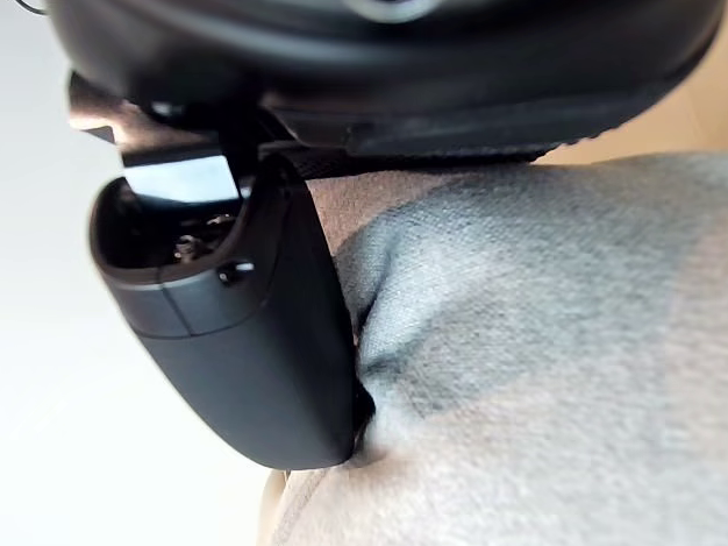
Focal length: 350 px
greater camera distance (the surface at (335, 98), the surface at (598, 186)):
the surface at (598, 186)
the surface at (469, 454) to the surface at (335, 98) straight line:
6.5 cm
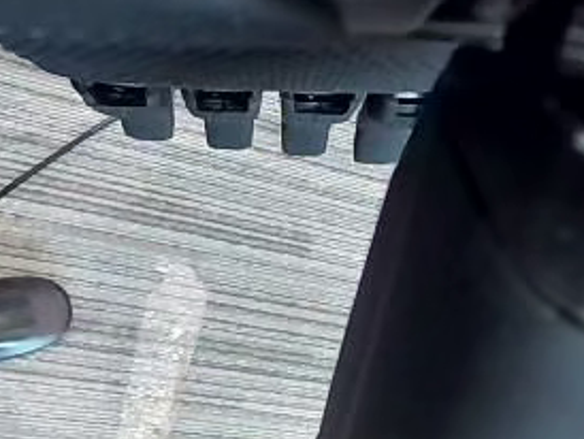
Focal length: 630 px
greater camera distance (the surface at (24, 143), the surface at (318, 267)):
the surface at (318, 267)
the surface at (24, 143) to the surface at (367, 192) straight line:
33.5 cm
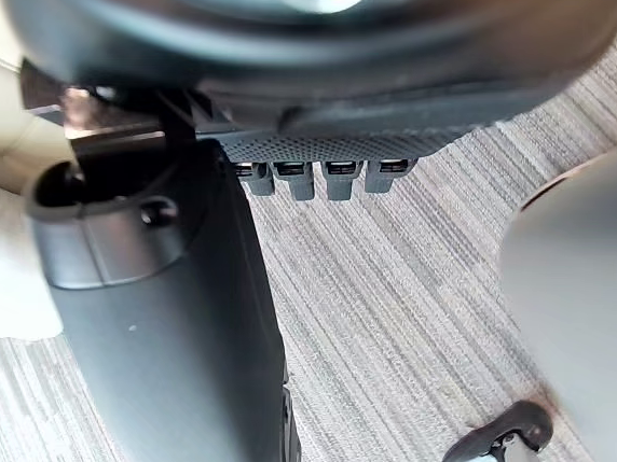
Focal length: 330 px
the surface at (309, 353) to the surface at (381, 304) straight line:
17.1 cm
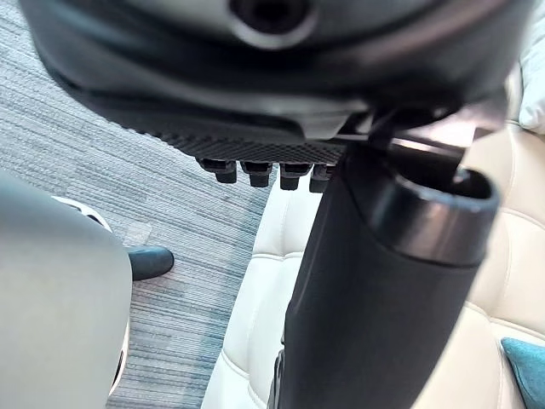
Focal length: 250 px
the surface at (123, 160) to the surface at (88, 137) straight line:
7.6 cm
